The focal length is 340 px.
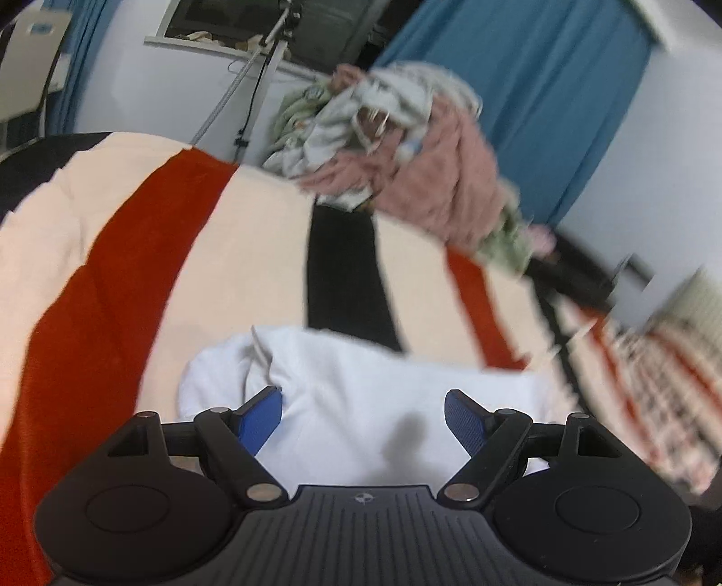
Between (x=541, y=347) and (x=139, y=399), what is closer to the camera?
(x=139, y=399)

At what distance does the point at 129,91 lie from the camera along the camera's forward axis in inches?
39.26

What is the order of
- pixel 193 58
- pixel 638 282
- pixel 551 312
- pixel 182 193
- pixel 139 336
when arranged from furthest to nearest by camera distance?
1. pixel 638 282
2. pixel 193 58
3. pixel 551 312
4. pixel 182 193
5. pixel 139 336

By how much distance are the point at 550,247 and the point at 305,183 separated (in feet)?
4.07

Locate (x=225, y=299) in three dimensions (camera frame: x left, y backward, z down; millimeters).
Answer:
(103, -232, -9)

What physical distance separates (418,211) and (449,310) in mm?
619

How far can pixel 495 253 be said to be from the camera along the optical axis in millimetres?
1207

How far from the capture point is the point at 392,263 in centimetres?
39.5

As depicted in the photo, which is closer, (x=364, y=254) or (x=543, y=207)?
(x=364, y=254)

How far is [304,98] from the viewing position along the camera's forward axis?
1041 mm

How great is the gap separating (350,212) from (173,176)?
242 mm

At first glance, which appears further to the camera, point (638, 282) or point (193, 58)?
point (638, 282)

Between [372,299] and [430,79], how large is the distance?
3.584 feet

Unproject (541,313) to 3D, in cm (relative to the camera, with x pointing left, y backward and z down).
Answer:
(-31.2, -53.2, 0.4)

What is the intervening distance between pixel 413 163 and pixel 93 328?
94.6cm

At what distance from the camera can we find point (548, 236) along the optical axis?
1.50 metres

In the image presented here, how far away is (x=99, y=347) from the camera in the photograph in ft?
0.48

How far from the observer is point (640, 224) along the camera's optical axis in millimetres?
1275

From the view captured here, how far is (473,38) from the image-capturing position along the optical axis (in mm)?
1091

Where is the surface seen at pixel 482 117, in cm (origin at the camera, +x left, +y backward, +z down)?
(-58.1, -137.2, -95.8)

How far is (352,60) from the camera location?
4.108 feet

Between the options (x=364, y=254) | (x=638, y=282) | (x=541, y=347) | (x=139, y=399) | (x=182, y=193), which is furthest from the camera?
(x=638, y=282)

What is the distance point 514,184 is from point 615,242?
66.7 cm
